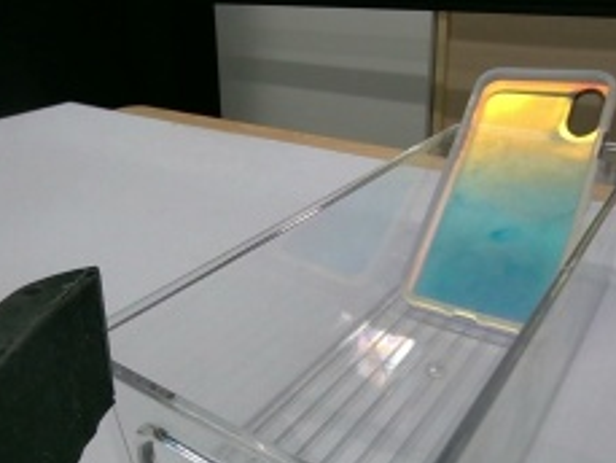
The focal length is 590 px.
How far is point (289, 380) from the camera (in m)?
0.240
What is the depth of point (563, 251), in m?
0.272
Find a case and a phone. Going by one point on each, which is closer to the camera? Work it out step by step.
Case: at (332, 410), depth: about 22.6 cm
Phone: at (512, 195), depth: about 29.5 cm
Depths: 22.6 < 29.5
Answer: case
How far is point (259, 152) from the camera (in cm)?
52.9
